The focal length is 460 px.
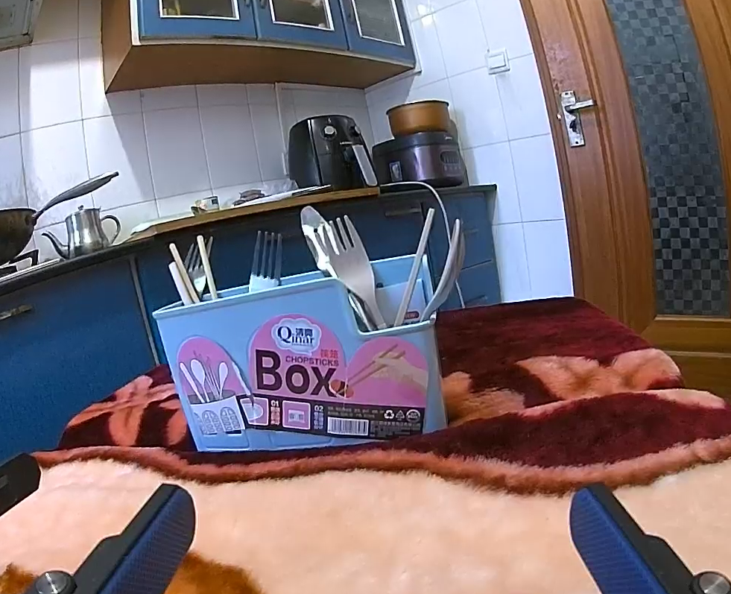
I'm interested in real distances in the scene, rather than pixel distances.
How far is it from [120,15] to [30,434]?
1.083 m

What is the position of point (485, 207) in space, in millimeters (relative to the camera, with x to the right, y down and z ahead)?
(424, -327, 1579)

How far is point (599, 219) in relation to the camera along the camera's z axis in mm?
1251

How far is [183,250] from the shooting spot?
822 millimetres

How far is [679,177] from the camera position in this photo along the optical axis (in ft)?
3.530

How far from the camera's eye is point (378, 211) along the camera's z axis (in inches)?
47.13

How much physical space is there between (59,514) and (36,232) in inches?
42.24

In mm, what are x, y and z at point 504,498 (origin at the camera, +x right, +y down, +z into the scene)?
(65, 92, 189)

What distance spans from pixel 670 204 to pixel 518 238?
22.62 inches

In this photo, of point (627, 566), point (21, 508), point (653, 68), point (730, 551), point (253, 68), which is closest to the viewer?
point (627, 566)

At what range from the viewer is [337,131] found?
1.335 m

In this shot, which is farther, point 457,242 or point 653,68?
point 653,68

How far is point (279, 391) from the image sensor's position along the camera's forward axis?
28.2 centimetres

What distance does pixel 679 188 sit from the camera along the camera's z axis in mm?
1084

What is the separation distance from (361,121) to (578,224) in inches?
39.53

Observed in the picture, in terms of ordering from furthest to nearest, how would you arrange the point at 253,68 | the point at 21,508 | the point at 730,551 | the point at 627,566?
the point at 253,68 > the point at 21,508 > the point at 730,551 > the point at 627,566

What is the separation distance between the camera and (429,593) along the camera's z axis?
142 millimetres

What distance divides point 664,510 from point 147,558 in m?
0.193

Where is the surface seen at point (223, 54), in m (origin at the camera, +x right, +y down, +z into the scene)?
(-0.410, -0.719, 1.155)

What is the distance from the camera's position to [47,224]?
1016 mm

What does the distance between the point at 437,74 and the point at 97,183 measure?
1281 millimetres

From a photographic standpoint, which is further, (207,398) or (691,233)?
(691,233)

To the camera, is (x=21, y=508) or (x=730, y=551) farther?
(x=21, y=508)
